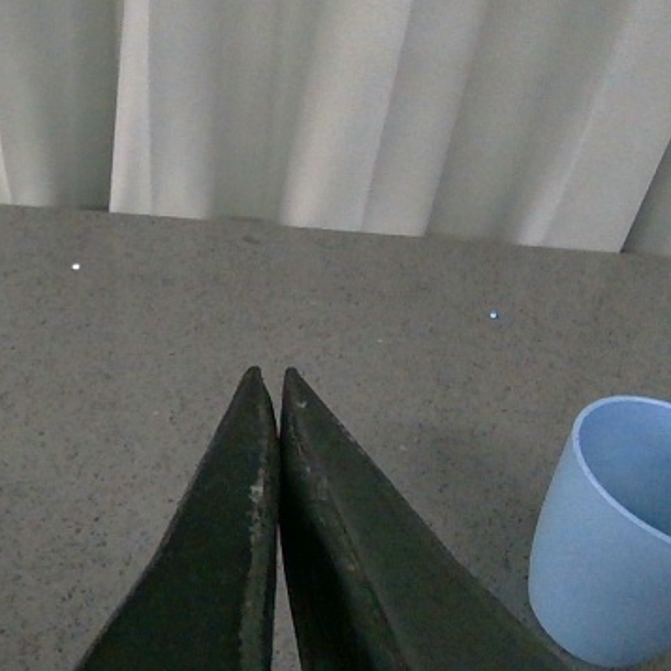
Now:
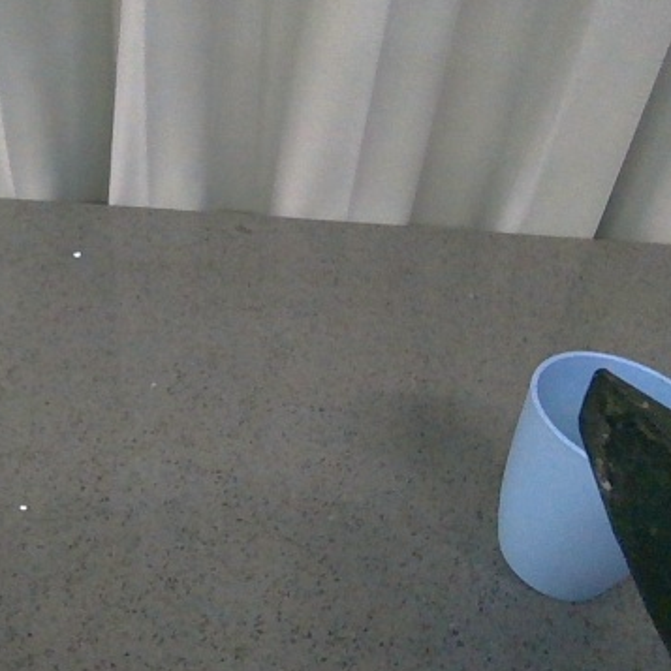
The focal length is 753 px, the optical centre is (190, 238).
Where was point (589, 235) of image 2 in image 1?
[616, 249]
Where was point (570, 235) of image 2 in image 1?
[596, 249]
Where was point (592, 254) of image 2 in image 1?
[620, 270]
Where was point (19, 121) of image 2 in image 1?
[15, 124]
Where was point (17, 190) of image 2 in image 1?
[13, 196]
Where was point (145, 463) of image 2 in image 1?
[146, 502]
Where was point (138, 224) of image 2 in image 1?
[140, 233]
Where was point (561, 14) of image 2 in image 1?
[593, 16]
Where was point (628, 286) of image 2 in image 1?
[659, 306]
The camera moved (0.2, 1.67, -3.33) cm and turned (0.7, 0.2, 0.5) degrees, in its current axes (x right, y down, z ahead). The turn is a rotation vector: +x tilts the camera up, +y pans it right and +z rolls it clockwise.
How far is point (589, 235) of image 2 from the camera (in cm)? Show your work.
Same point in image 1: (616, 249)
Lens distortion: small
With the camera's turn undone = (616, 249) rotated by (-0.7, -0.2, -0.5) degrees = (613, 254)
Parallax in x = 613 - 589 = 24 px
Pixels from centre = 613 - 190 = 423 px
Depth = (focal length · move right - pixels from centre · move ahead) / parallax = (753 · 0.2 - 423 · (-3.33)) / 24 = (150.6 - (-1408.59)) / 24 = 1559.19 / 24 = 65.0 cm
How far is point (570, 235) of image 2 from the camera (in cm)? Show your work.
Same point in image 1: (596, 249)
Lens distortion: small
With the camera's turn undone = (596, 249) rotated by (-0.7, -0.2, -0.5) degrees = (593, 255)
Parallax in x = 593 - 570 = 23 px
Pixels from centre = 593 - 190 = 403 px
Depth = (focal length · move right - pixels from centre · move ahead) / parallax = (753 · 0.2 - 403 · (-3.33)) / 23 = (150.6 - (-1341.99)) / 23 = 1492.59 / 23 = 64.9 cm
